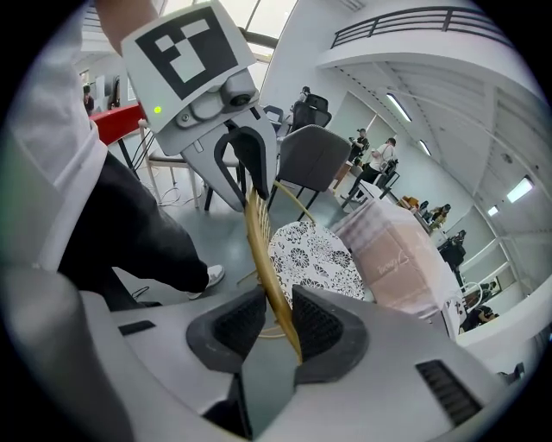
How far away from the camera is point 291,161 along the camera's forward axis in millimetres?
750

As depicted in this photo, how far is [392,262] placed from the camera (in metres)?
0.465

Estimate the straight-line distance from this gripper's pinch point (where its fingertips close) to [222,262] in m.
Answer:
0.787

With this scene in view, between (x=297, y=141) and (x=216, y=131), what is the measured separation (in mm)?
655

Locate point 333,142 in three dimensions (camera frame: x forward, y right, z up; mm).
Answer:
(603, 295, 421)

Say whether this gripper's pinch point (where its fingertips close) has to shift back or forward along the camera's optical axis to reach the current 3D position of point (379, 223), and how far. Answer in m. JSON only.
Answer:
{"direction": "forward", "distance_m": 0.445}

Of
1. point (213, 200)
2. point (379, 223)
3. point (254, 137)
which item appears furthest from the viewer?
point (213, 200)

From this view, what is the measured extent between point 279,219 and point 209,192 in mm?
646

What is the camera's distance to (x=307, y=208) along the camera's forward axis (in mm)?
1148

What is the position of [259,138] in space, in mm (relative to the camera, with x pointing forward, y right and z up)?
(128, -21, 91)

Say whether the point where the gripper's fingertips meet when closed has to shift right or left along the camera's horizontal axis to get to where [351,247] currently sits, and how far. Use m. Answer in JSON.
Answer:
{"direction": "right", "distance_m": 0.446}

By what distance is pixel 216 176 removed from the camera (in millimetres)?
116

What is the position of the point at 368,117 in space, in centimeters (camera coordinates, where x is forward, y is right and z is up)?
(320.9, 310.7, 356.2)

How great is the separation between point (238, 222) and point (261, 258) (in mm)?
957

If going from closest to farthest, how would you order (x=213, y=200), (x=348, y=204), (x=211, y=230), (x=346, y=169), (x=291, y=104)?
(x=211, y=230)
(x=213, y=200)
(x=348, y=204)
(x=346, y=169)
(x=291, y=104)

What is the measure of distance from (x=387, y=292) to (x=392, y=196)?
6.156 metres

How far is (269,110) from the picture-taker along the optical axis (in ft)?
5.191

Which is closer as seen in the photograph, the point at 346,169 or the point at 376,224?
the point at 376,224

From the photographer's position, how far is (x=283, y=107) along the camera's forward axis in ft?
9.837

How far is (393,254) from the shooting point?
468mm

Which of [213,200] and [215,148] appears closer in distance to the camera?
[215,148]

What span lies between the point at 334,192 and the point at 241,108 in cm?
222.3

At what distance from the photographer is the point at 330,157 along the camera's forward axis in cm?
68.5

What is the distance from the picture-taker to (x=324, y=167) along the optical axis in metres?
0.755

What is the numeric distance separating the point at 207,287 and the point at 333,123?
16.506 feet

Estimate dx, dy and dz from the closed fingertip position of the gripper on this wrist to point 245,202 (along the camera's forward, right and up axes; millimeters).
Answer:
(42, -31, 75)

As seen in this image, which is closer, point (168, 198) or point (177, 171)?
point (168, 198)
